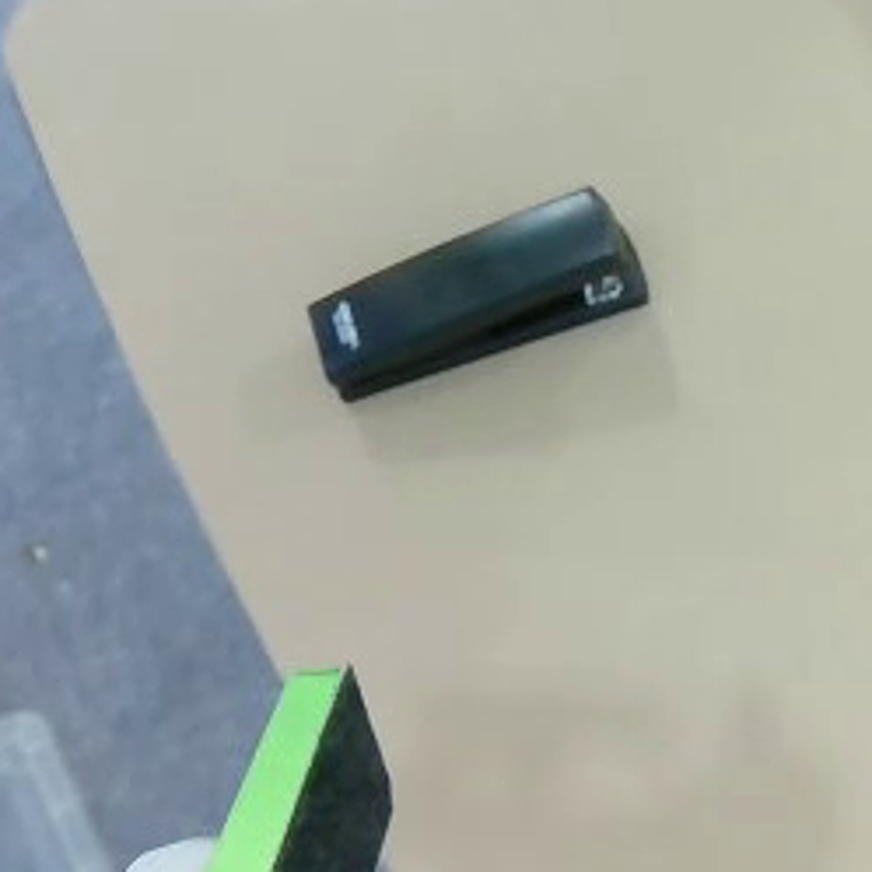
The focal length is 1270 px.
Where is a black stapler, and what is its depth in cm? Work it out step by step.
Location: (544, 271)
Edges: (319, 345), (628, 242)
Span in the image = sqrt((628 - 319)^2 + (345 - 242)^2) = 326 px
Real span ≈ 11.4 cm
Depth = focal length * real span / span in the image = 1270 * 11.4 / 326 = 44.4 cm
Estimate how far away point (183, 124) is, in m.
0.51
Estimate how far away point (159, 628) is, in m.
1.34
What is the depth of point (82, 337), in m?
1.45
